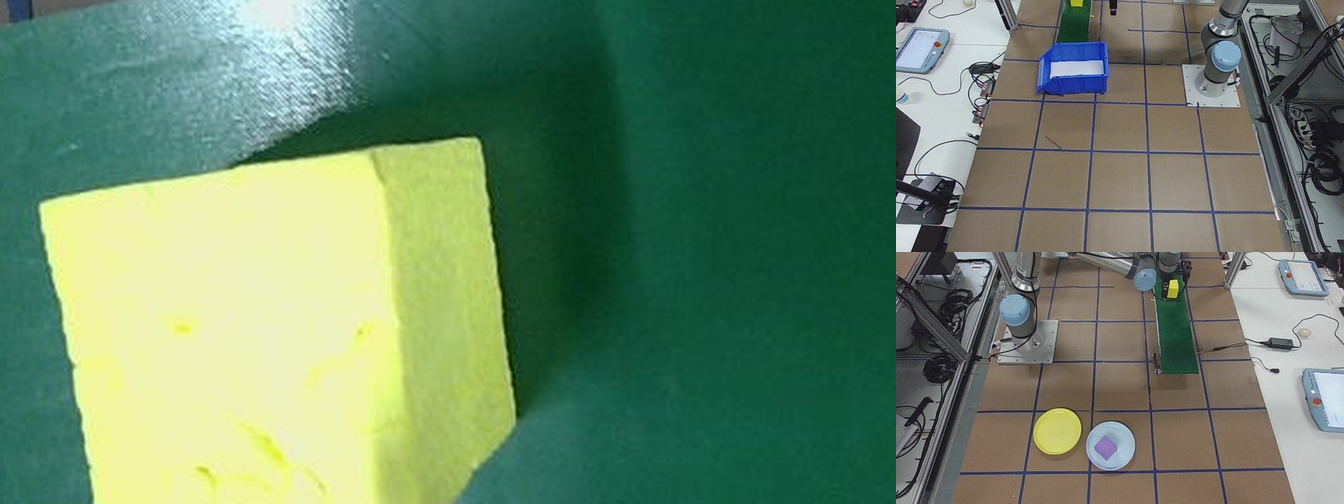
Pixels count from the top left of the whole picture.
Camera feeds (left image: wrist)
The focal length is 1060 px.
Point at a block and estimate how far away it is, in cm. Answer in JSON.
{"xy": [282, 337], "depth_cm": 16.2}
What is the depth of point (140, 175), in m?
0.236
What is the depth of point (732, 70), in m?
0.197
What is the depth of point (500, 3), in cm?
20.7
